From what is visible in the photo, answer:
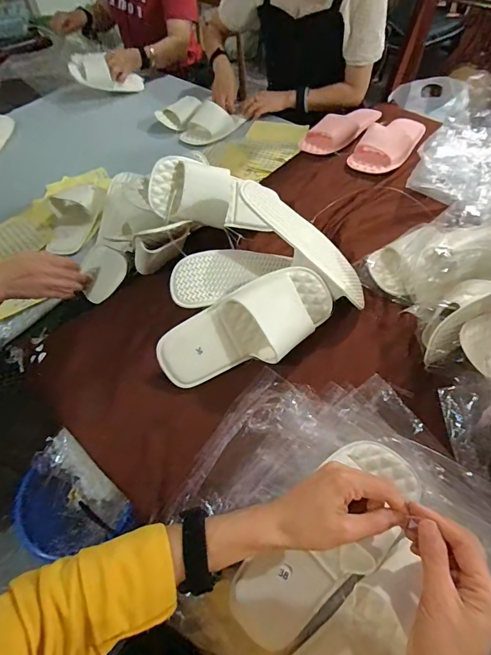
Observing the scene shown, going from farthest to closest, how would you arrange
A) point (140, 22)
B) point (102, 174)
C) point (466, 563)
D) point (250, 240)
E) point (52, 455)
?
point (140, 22) > point (102, 174) > point (250, 240) > point (52, 455) > point (466, 563)

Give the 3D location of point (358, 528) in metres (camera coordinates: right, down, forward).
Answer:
(0.098, 0.175, 0.327)

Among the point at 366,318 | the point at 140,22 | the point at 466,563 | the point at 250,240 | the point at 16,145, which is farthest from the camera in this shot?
the point at 140,22

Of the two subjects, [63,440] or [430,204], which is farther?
[430,204]

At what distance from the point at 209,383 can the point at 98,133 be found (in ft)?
4.16

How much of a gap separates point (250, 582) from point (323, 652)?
0.09 metres

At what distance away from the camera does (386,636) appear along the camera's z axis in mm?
349

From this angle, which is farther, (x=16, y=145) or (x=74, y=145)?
(x=74, y=145)

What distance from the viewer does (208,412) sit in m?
0.47

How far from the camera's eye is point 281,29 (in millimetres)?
1056

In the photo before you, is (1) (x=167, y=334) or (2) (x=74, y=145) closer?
(1) (x=167, y=334)

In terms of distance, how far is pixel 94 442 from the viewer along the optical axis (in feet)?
1.50

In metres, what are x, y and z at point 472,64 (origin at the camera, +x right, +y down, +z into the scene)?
(0.684, -0.791, 1.127)

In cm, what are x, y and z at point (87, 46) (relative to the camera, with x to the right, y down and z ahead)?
(-63.3, -112.9, 150.3)

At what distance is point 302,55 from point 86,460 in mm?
1189

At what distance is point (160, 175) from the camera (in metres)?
0.58

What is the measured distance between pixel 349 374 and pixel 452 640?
302mm

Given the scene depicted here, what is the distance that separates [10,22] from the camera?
1533 millimetres

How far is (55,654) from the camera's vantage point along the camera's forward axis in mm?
286

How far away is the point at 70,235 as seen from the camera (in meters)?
0.84

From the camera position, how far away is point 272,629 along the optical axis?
355 millimetres

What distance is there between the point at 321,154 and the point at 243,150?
26.1 cm

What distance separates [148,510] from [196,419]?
0.11m
